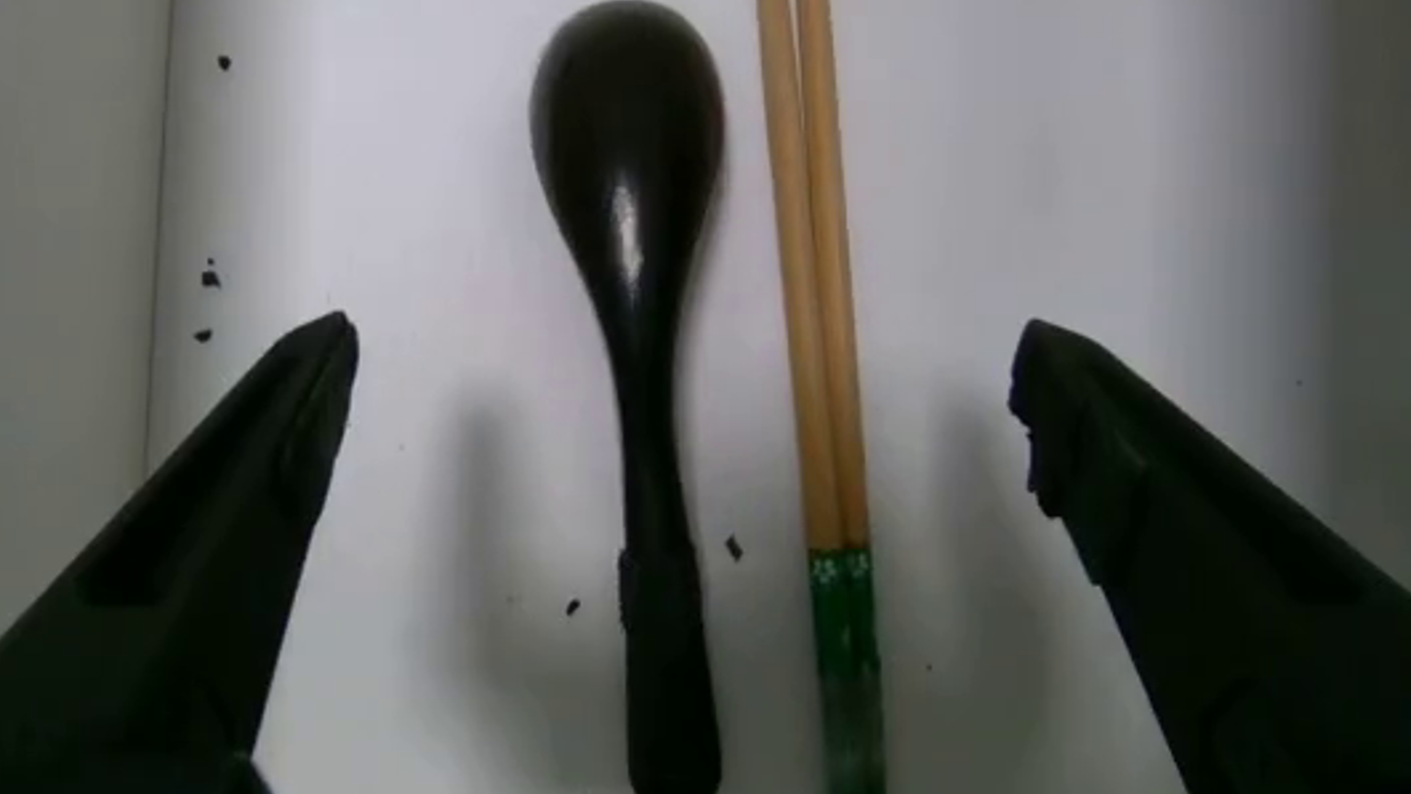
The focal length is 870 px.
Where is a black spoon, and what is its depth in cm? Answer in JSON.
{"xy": [640, 369], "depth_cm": 16.7}
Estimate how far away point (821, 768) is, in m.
0.182
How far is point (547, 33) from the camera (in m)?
0.188
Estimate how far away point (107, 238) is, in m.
0.173
